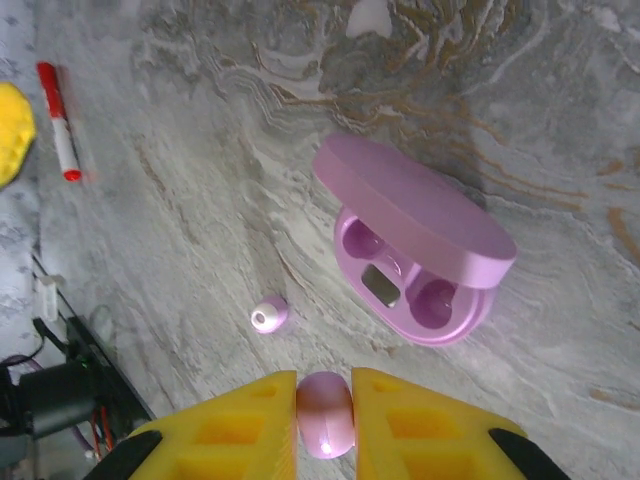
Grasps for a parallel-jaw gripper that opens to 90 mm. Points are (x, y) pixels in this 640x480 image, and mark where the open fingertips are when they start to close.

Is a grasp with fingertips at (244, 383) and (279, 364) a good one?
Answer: No

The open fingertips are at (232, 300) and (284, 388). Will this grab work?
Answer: No

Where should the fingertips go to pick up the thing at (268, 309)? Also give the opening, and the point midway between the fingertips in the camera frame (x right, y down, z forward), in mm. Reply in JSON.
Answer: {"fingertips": [[251, 334], [311, 283]], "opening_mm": 57, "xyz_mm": [-21, 34, 189]}

